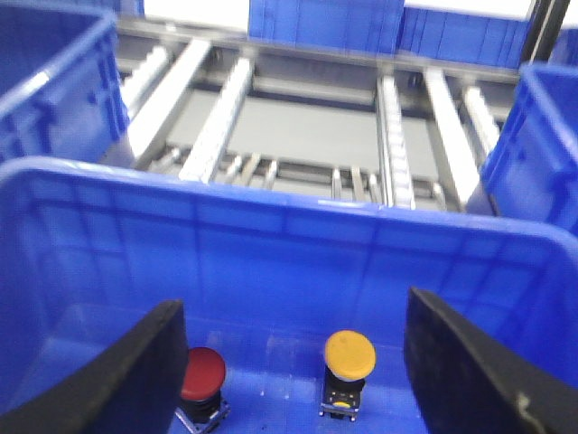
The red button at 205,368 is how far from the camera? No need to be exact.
Maybe 12 inches.
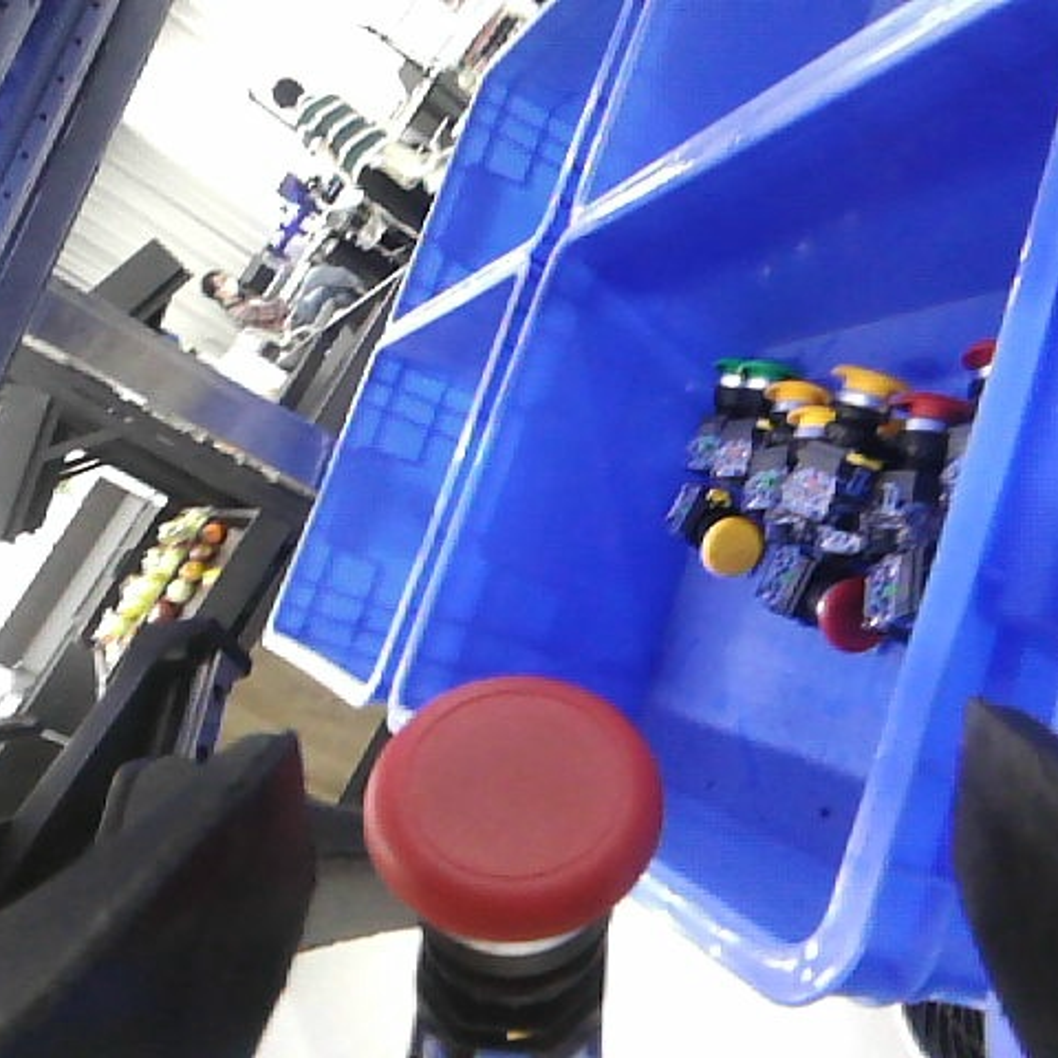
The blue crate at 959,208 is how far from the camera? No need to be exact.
Maybe 19 inches.
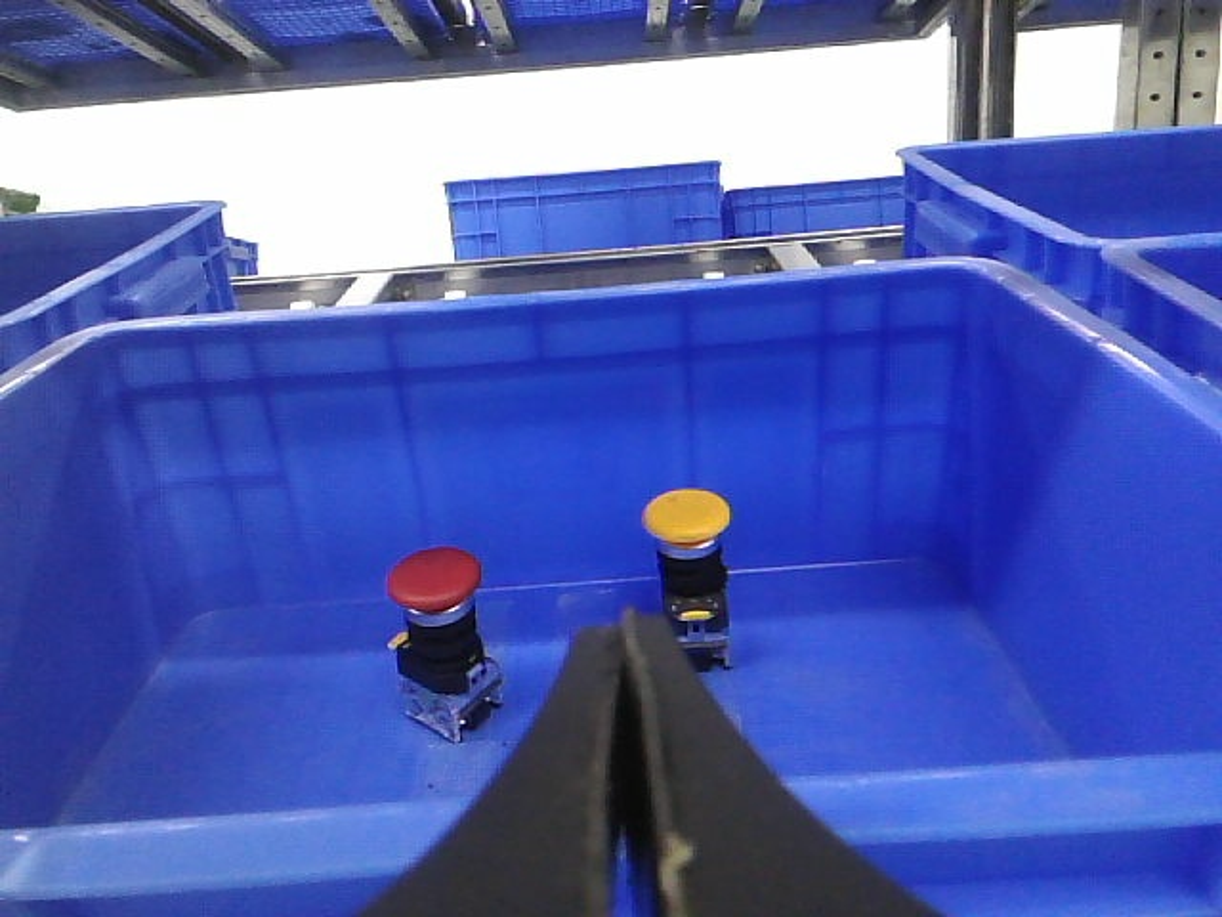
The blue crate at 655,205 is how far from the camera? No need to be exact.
Maybe 50 inches.
